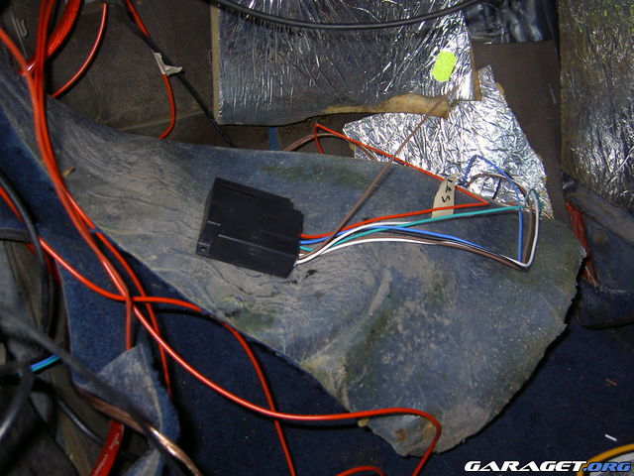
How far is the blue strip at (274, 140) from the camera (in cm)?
65.5
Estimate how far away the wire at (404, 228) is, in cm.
57.5
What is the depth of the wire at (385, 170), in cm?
60.0
